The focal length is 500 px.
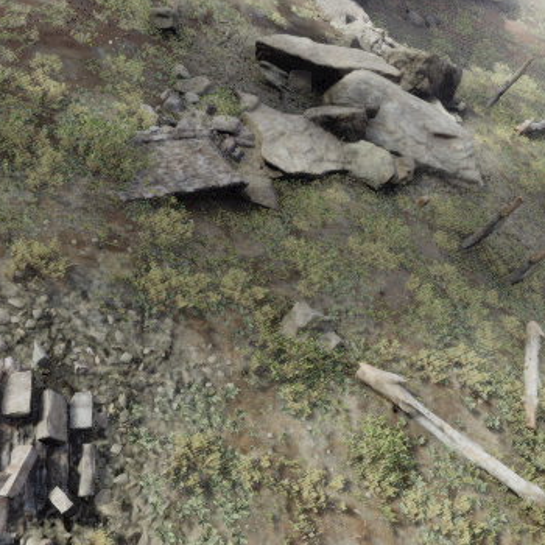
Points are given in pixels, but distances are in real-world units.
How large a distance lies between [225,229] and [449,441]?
6.73 metres

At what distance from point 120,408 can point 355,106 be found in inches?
514

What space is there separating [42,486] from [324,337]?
5.95 meters

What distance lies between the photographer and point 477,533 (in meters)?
8.77

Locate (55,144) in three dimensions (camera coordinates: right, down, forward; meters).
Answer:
(-4.67, -2.75, 10.80)

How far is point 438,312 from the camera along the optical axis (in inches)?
479

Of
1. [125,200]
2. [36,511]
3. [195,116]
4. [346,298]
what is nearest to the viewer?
[36,511]

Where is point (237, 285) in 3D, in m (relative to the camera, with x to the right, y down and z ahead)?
(-0.74, 0.29, 10.60)

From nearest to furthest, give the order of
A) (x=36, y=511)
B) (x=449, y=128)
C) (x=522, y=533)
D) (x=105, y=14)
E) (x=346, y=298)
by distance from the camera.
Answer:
(x=36, y=511)
(x=522, y=533)
(x=346, y=298)
(x=105, y=14)
(x=449, y=128)

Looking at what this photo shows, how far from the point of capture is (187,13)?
18.2 m

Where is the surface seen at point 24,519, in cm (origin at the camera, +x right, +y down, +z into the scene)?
(-309, 307, 614)

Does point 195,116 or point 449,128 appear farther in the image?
point 449,128

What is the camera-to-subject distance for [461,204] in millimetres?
17819

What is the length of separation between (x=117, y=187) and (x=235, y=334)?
13.6 feet

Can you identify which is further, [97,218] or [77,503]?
[97,218]

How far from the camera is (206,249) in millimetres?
11214

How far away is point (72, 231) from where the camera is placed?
9438 mm

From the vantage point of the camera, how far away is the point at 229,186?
12.4 meters

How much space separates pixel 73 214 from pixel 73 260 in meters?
1.19

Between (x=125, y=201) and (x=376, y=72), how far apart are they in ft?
42.7

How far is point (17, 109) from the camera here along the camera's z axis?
10.2 m

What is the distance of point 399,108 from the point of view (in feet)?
59.9

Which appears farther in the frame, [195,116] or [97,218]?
[195,116]
